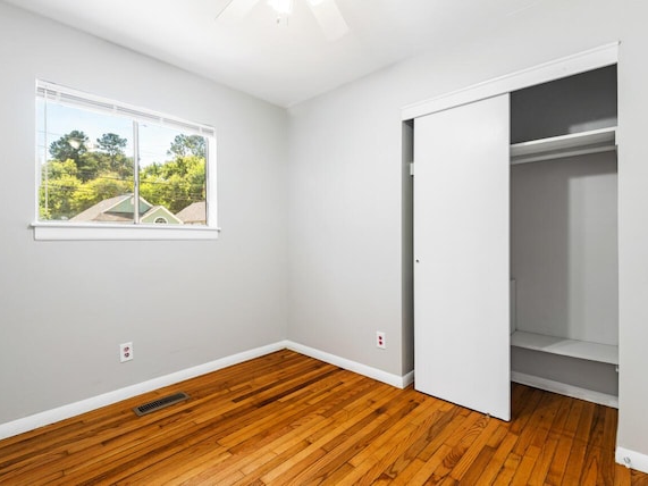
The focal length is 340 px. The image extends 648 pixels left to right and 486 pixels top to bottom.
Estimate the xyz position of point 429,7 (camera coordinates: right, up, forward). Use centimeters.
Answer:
(62, 140, 206)

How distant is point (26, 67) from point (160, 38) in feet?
2.68

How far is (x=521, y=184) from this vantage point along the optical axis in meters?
2.76

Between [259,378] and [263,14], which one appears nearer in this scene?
[263,14]

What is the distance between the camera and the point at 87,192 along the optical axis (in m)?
2.36

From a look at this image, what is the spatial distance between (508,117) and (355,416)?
2.13m

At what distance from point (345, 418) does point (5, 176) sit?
2.53 meters

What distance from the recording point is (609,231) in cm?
237

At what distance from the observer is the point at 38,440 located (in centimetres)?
193

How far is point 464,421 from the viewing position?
2.19 m

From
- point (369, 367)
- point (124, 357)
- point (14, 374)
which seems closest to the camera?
point (14, 374)

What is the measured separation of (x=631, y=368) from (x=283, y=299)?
270cm

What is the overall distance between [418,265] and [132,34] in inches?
101

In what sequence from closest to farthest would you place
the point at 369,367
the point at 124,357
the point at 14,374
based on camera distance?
the point at 14,374, the point at 124,357, the point at 369,367

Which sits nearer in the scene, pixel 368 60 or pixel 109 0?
pixel 109 0

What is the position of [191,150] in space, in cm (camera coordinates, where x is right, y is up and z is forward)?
(-115, 80, 295)

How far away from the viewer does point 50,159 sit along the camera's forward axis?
7.22 feet

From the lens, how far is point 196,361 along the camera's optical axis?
113 inches

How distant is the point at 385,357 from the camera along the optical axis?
2797mm

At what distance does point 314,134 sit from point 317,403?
2358mm

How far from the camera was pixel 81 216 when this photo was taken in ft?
7.64

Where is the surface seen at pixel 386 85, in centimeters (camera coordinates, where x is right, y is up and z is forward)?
(50, 126, 276)

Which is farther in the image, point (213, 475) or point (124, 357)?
point (124, 357)
